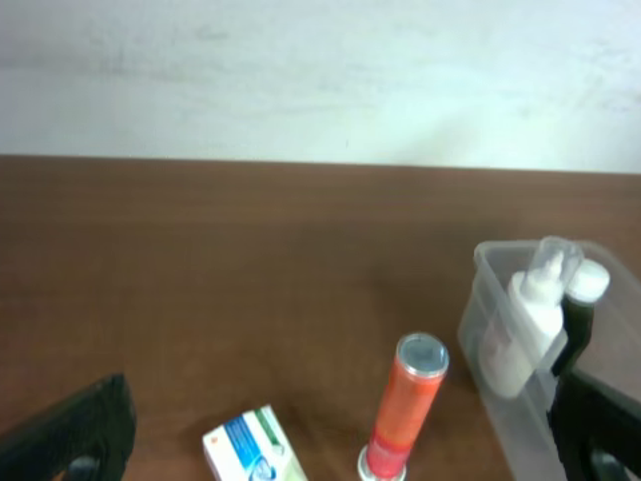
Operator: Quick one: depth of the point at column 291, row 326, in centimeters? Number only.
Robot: 40.8
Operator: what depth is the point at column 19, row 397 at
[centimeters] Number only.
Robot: 33.7
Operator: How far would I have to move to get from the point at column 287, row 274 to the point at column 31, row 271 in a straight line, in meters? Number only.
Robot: 0.250
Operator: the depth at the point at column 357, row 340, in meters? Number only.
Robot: 0.400
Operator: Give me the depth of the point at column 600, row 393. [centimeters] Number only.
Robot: 7.6
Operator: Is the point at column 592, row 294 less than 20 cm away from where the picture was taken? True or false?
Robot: false
